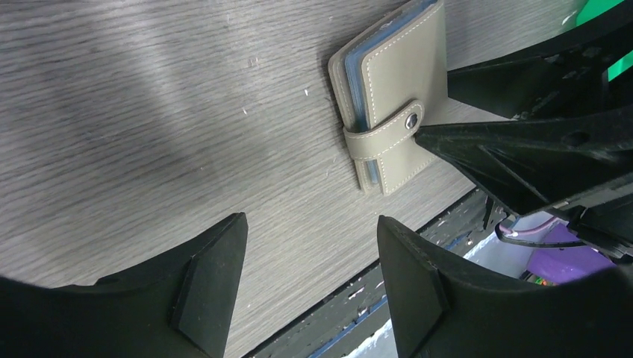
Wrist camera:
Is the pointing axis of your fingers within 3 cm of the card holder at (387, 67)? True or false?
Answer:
False
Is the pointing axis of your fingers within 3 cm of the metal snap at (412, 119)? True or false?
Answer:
False
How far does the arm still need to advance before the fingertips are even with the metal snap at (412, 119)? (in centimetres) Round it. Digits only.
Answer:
7
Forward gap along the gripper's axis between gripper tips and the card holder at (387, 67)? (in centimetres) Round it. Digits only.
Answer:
6
